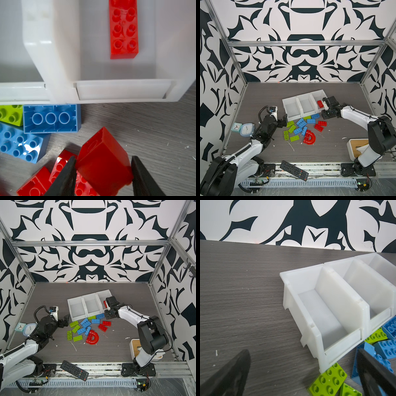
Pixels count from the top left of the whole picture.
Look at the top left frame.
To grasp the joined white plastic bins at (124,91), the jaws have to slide right.
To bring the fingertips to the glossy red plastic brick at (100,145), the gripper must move 0.2 cm left, 2.0 cm up and 0.3 cm back.
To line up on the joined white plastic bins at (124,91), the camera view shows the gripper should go up.
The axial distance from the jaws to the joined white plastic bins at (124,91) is 4.0 cm.
